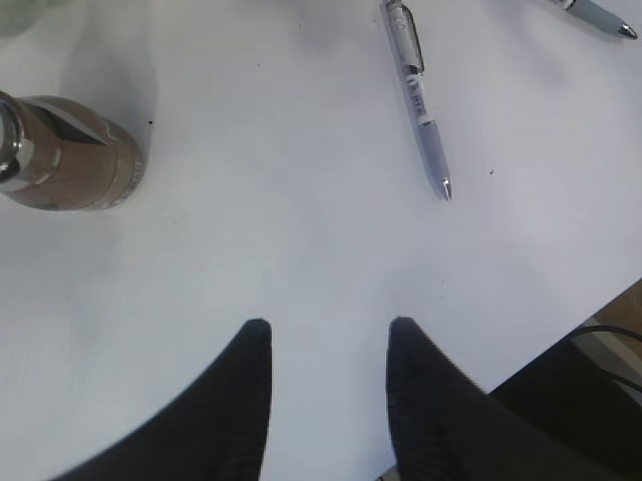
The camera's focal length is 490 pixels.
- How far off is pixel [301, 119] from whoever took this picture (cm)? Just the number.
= 33.5
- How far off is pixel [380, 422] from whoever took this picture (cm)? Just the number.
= 35.1
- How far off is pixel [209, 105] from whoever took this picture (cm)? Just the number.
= 32.9
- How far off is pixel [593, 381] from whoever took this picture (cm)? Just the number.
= 59.9
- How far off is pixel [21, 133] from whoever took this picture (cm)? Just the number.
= 18.9
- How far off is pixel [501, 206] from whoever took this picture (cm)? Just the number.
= 35.2
